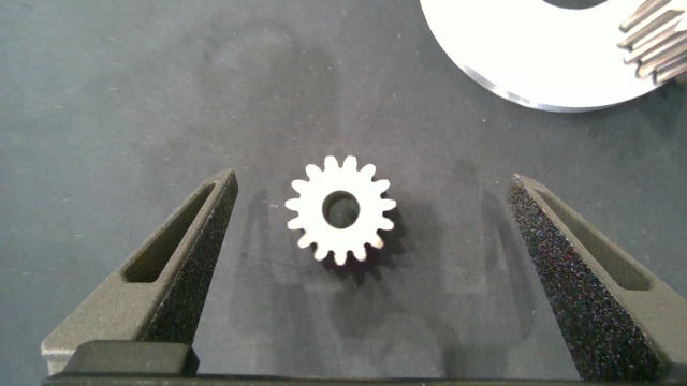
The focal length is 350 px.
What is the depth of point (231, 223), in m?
0.160
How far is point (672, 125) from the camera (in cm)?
16.0
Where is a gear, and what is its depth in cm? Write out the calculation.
Location: (335, 182)
Edge pixels: (310, 180), (378, 248)
Size in pixels = sqrt((378 - 310)^2 + (248 - 180)^2) = 96 px
Actual size: about 3.7 cm
Depth = focal length * actual size / size in pixels = 350 * 3.7 / 96 = 13.5 cm
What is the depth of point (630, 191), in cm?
15.8
